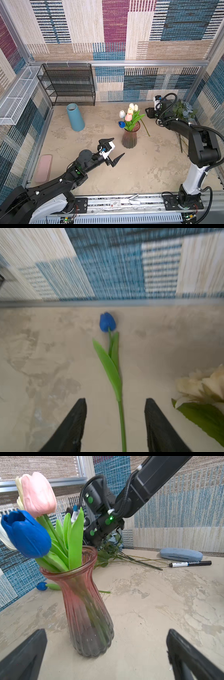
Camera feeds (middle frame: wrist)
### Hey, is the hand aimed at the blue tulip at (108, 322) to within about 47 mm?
yes

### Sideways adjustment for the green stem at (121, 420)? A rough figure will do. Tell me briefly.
11 mm to the right to line up with the green stem at (121, 420).

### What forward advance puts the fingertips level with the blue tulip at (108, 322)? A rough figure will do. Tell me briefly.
191 mm from the fingertips.

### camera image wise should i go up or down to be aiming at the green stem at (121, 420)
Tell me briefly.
Down, in its own frame.

